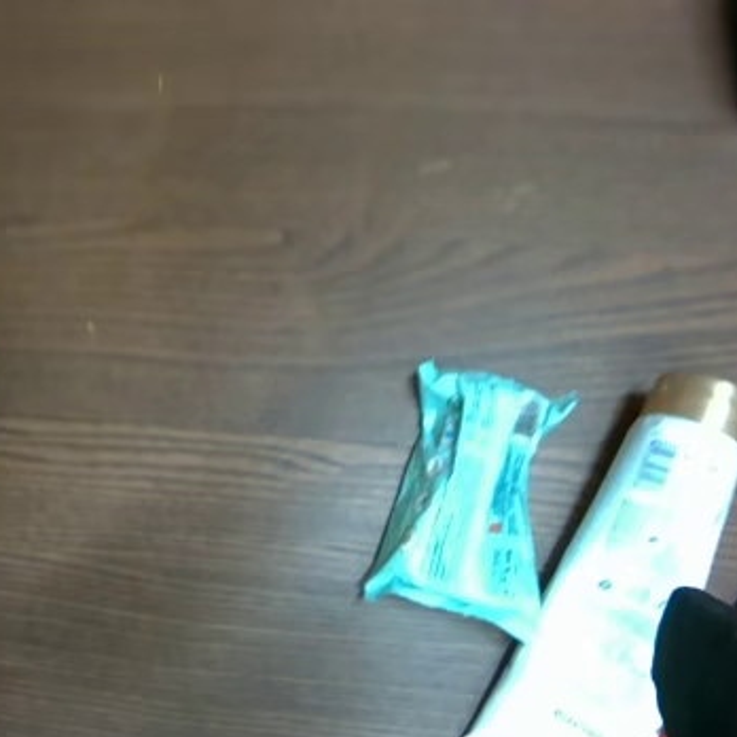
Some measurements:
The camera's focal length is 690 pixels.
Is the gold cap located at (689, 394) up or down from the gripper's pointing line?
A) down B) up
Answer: A
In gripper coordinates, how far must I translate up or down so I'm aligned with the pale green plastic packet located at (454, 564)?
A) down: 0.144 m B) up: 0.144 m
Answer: A
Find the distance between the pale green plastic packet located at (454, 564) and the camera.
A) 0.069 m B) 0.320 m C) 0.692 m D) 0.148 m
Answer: B
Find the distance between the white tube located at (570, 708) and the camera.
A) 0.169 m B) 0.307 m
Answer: B
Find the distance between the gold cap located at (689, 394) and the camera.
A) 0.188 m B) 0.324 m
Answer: B
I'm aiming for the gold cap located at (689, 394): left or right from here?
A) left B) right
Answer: B
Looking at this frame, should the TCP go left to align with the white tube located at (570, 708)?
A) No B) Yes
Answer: A
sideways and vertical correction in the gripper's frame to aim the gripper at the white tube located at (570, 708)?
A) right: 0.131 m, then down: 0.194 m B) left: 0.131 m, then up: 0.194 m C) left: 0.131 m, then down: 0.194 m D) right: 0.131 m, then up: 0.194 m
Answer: A
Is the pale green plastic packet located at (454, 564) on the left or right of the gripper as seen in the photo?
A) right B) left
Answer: A
